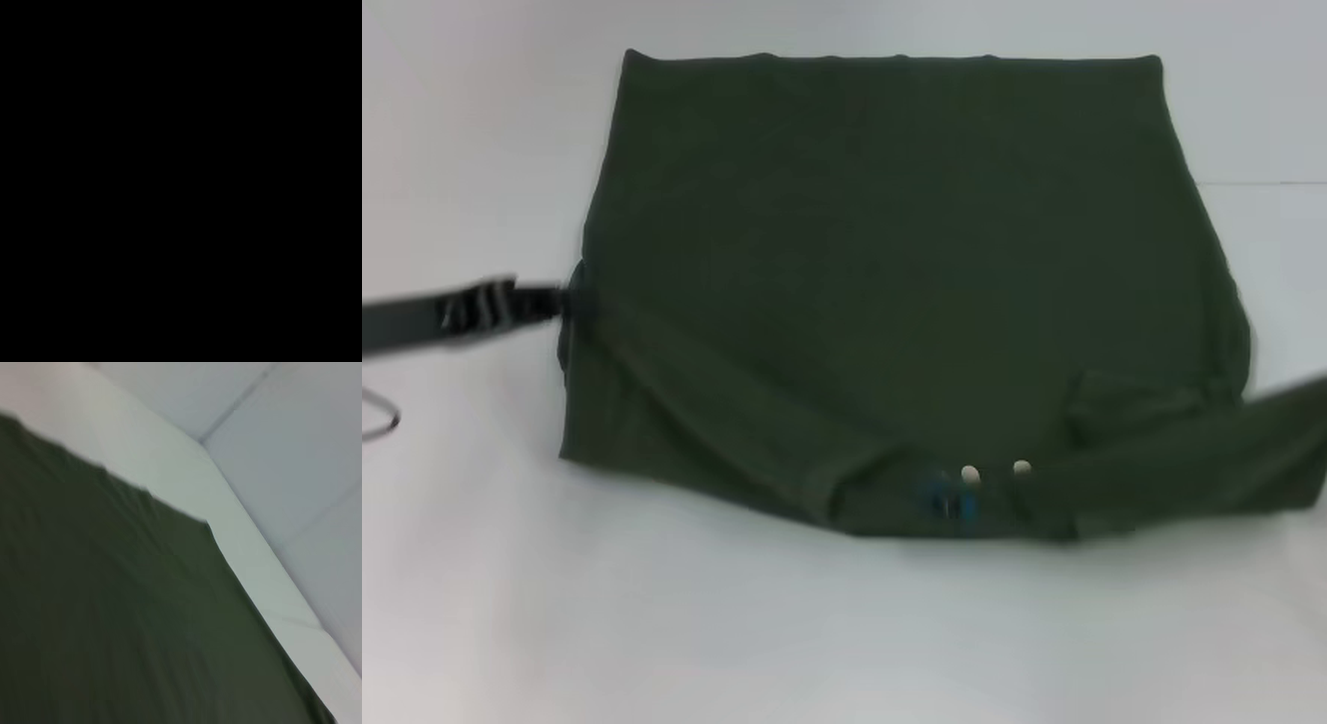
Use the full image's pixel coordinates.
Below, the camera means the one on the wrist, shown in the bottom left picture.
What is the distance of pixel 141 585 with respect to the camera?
1.655ft

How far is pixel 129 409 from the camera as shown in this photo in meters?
0.96

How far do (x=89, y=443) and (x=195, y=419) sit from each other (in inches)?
21.65

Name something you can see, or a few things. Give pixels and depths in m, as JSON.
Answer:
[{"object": "pale tiled floor", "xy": [336, 460], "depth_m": 1.011}]

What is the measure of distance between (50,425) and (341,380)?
2.337ft

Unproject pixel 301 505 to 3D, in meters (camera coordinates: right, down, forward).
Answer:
(0.273, -0.086, 1.039)

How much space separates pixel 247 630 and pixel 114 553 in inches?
9.17

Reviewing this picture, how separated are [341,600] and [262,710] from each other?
498 mm

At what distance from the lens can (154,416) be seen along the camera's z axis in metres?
1.07

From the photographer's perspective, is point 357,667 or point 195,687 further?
point 357,667

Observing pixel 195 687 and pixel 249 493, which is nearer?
pixel 195 687

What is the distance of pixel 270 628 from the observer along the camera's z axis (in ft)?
2.34

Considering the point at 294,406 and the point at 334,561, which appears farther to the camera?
the point at 294,406

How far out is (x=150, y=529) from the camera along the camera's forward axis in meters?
0.62

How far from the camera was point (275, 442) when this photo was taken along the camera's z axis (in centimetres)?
111.4

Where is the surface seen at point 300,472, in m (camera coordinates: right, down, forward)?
(0.274, -0.162, 1.058)

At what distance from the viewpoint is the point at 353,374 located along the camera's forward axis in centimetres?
102.7

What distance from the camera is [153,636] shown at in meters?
0.46
